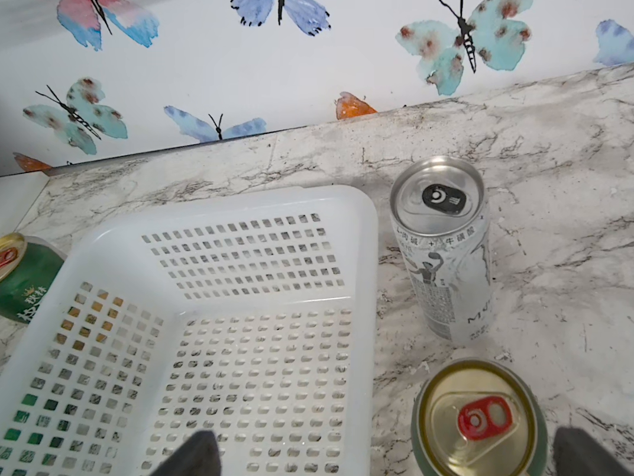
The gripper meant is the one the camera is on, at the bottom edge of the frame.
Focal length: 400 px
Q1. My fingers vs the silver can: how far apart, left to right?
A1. right by 0.037 metres

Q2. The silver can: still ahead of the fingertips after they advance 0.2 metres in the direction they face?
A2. no

